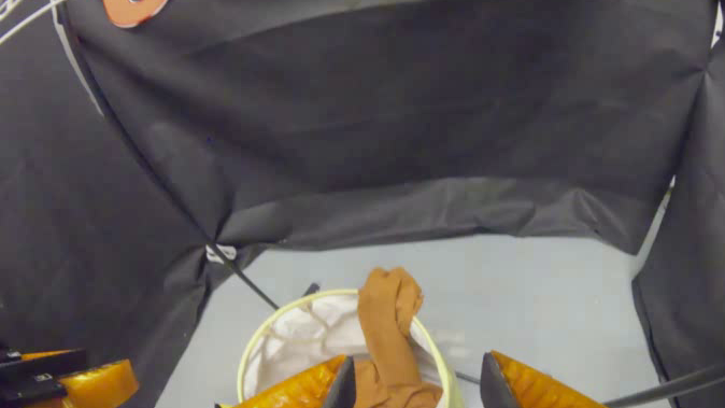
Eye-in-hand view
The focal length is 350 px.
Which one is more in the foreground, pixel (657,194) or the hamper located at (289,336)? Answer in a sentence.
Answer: The closer one is the hamper located at (289,336).
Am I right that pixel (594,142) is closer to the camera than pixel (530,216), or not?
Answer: yes
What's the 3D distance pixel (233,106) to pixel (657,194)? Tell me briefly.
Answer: About 1.243 m, straight-line.
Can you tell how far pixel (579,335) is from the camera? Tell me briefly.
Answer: 0.739 m or so.
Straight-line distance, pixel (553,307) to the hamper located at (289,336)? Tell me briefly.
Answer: Close to 0.723 m.
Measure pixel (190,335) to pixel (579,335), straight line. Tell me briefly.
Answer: Around 1.316 m.
